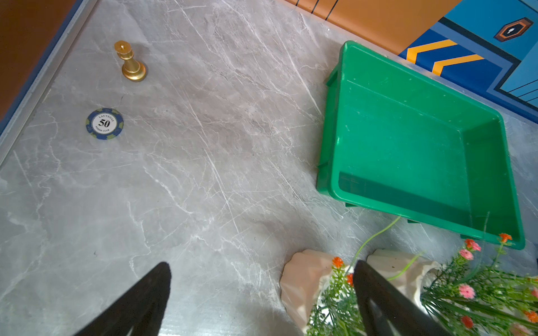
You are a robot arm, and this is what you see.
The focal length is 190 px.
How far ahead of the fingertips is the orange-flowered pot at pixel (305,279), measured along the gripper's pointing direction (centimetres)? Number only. 7.2
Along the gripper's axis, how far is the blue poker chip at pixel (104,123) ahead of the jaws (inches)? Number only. 7.0
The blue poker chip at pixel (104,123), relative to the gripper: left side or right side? left
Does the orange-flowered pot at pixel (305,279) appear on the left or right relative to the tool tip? right
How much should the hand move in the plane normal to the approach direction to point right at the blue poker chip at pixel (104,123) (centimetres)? 20.4 left / 2.3 up
